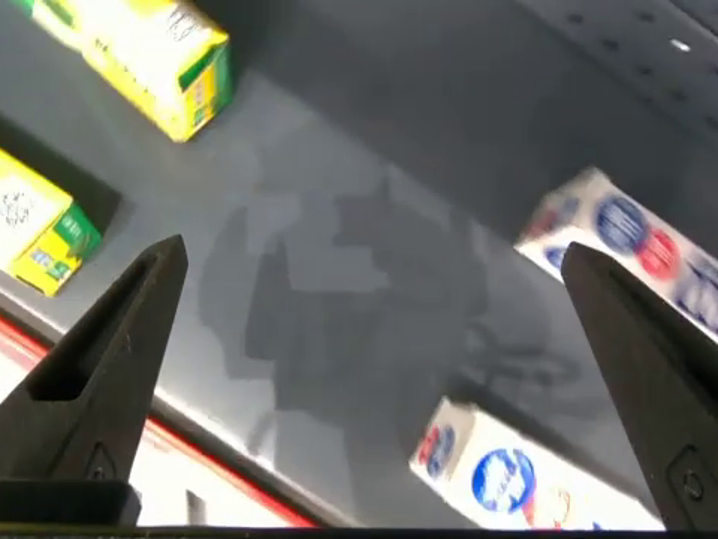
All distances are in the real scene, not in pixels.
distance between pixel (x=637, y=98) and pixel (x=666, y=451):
264 millimeters
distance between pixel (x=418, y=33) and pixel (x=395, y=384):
189 millimeters
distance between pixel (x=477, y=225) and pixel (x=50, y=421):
223 millimeters
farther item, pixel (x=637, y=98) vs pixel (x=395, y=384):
pixel (x=637, y=98)
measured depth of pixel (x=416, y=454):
235 millimeters
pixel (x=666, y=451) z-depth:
86 millimeters
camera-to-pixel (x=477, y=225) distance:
260 millimeters
